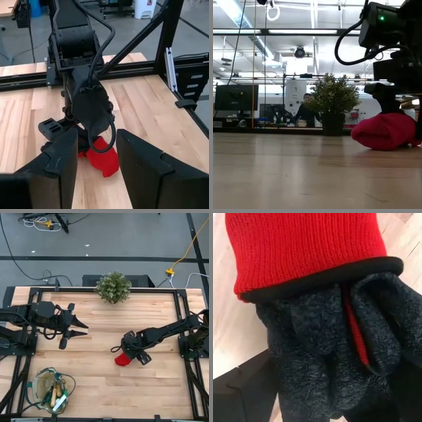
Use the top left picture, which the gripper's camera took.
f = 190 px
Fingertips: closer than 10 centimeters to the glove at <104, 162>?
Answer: no
